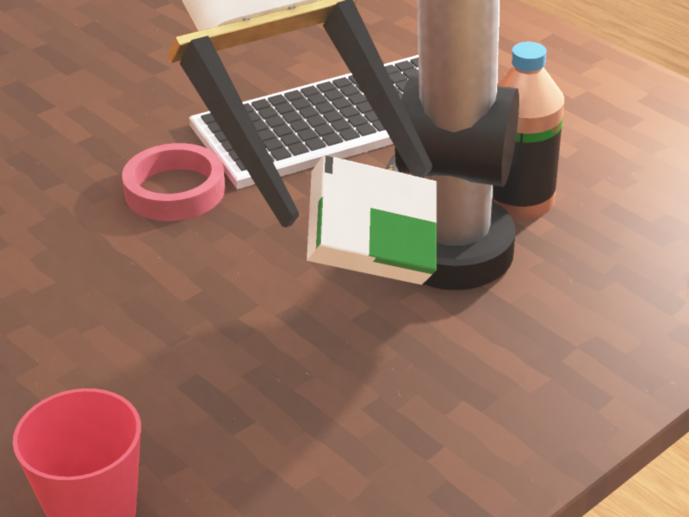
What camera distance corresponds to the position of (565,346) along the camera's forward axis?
3.726 feet

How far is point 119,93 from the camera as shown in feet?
4.825

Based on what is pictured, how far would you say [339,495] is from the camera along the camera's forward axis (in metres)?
1.011

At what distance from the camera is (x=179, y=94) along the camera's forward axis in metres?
1.467

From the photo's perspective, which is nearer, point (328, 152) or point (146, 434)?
point (146, 434)

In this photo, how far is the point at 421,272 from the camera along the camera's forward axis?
0.809 m

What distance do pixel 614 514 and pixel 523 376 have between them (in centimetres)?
104.6

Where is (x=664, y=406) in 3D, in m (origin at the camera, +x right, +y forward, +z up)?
(0.256, 1.078, -0.118)

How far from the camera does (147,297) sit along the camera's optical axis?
1197 millimetres

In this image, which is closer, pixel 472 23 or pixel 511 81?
pixel 472 23

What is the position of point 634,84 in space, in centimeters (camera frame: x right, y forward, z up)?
(31.5, 146.4, 18.9)

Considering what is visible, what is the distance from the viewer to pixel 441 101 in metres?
1.093

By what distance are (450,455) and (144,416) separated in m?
0.247

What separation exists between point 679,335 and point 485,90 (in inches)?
10.61

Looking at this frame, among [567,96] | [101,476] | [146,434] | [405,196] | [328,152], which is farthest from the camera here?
[567,96]

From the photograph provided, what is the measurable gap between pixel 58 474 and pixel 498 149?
0.434 m

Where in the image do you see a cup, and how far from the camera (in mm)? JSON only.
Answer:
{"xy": [79, 449], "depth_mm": 1004}

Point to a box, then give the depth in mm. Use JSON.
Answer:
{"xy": [372, 221], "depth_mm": 803}

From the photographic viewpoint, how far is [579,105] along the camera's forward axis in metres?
1.433
